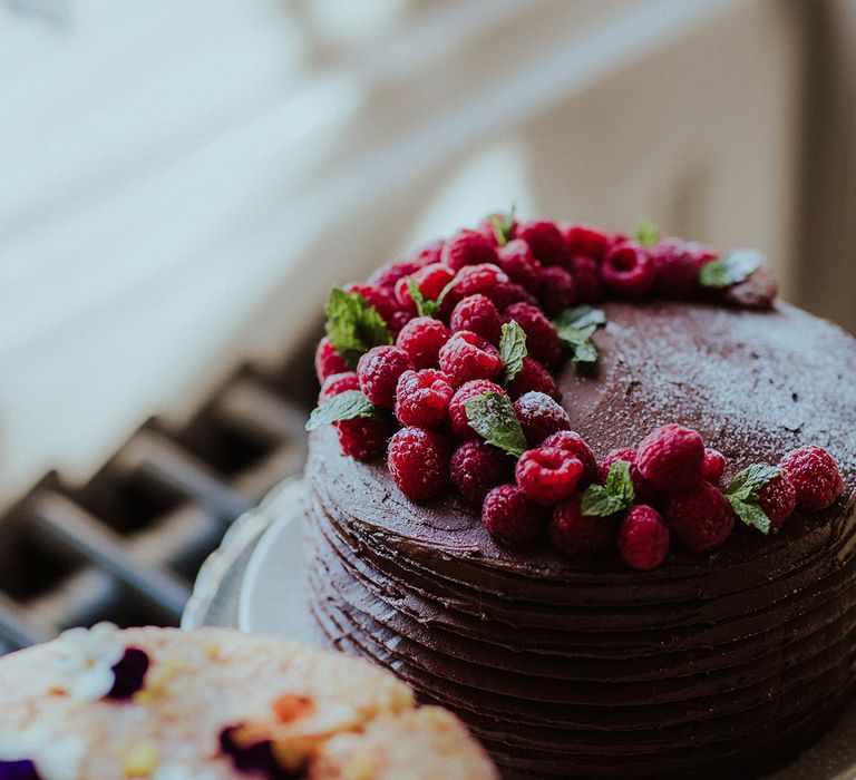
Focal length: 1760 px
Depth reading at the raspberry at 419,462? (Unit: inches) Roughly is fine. 22 in
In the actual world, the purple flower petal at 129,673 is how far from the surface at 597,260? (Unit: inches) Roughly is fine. 12 in
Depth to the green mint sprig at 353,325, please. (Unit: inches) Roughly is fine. 25 in
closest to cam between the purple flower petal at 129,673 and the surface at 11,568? the purple flower petal at 129,673
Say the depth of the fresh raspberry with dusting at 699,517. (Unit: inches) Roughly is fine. 22 in
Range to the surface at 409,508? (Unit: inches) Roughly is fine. 23 in
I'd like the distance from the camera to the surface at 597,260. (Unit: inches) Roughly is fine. 27 in
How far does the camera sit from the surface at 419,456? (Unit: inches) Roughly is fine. 22 in
